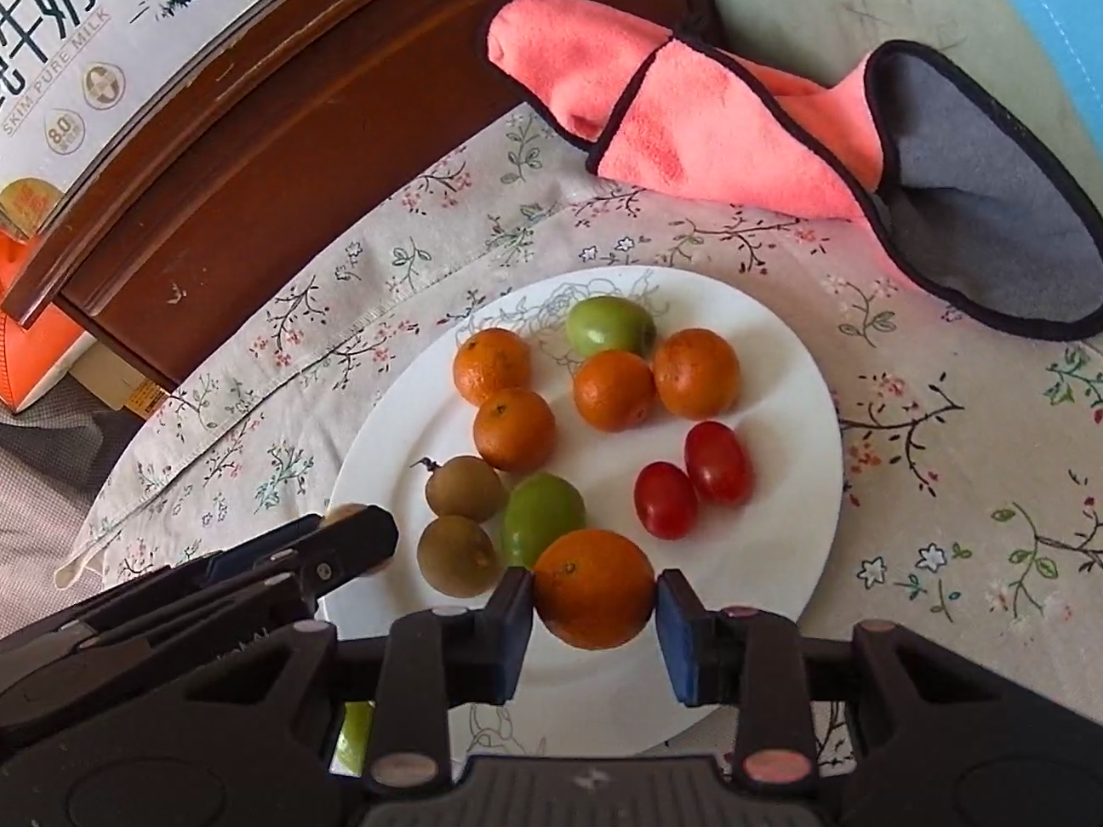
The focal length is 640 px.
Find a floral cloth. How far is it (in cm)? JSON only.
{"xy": [1045, 513], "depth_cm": 15.7}
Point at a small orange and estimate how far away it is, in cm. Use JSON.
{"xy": [492, 363], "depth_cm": 24.6}
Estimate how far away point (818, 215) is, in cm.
24.9
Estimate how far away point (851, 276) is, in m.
0.240
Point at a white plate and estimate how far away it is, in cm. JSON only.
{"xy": [600, 704], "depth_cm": 17.6}
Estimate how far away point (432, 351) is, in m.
0.289
